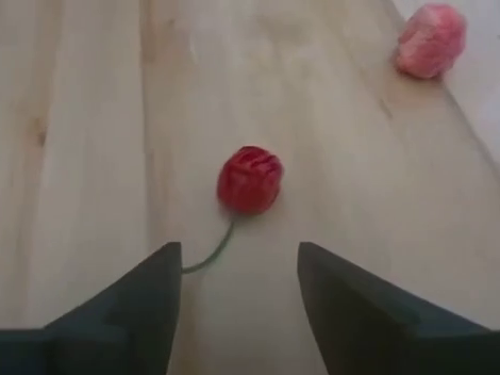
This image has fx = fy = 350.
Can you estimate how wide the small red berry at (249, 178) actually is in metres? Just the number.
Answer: 0.023
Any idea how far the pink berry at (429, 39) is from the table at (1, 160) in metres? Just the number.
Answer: 0.194
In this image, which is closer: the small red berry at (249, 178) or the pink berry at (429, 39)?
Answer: small red berry
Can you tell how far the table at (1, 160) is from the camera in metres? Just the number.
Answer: 0.154
